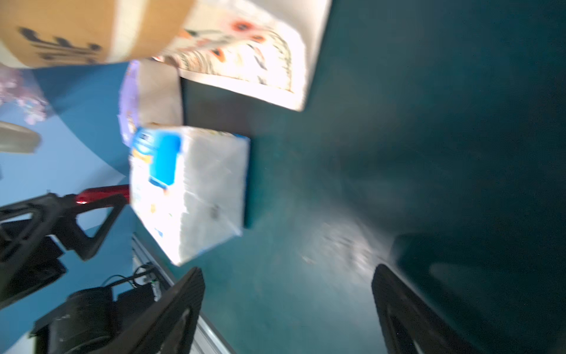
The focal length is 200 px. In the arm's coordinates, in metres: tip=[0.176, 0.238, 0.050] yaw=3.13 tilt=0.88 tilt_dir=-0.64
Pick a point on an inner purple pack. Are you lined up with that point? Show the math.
Inner purple pack: pixel (128, 121)
Where the gripper would land if it went straight down: (338, 259)
Error right in the image ≈ -0.275 m
Error up in the image ≈ 0.115 m
Image right, in the arm's axes = (cos(yaw), sin(yaw)) = (cos(3.13), sin(3.13)) = (-1.000, 0.012)
Image up, in the arm's axes = (-sin(yaw), cos(yaw)) = (-0.012, -1.000)
Move = error right * image right + error up * image up = -0.275 * (-1.000, 0.012) + 0.115 * (-0.012, -1.000) = (0.274, -0.118) m
Target = tip + move = (0.176, 0.238) + (0.274, -0.118) = (0.450, 0.120) m
Length of the move = sqrt(0.274^2 + (-0.118)^2) = 0.298 m
Lined up (within 0.02 m)? 0.298 >= 0.02, so no
